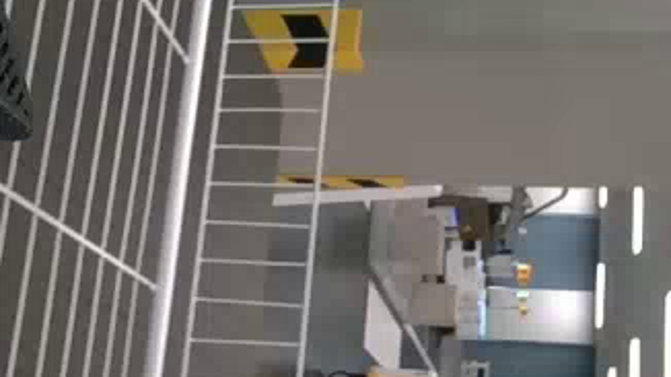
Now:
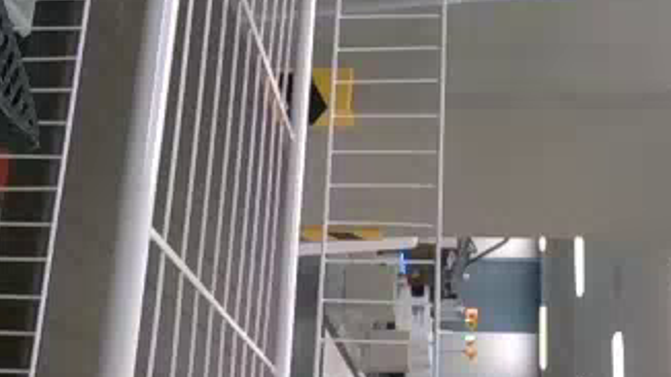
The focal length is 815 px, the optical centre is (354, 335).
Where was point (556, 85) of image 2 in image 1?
[625, 26]
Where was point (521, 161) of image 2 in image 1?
[585, 107]
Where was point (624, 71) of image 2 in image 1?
out of view
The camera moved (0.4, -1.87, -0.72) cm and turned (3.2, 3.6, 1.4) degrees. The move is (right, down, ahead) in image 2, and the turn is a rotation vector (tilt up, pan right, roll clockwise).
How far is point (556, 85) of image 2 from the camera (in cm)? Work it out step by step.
Match in image 1: (625, 26)
Lens distortion: small
With the camera's turn undone = (625, 26) rotated by (-3.2, -3.6, -1.4) degrees = (558, 76)
Parallax in y = 76 - 85 = -9 px, too small to triangulate
Estimated depth: about 165.7 cm
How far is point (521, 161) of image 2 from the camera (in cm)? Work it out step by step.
Match in image 1: (585, 107)
Lens distortion: small
With the camera's turn undone = (585, 107) rotated by (-3.2, -3.6, -1.4) degrees = (523, 154)
Parallax in y = 154 - 161 = -7 px, too small to triangulate
Estimated depth: about 192.6 cm
